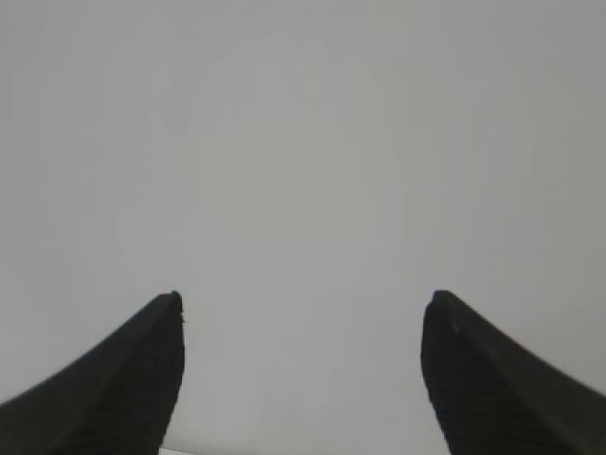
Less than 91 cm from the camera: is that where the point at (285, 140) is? yes
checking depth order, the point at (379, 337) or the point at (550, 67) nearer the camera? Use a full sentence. Of the point at (550, 67) and the point at (379, 337), the one nearer the lens is the point at (550, 67).
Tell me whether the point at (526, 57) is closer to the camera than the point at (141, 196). yes
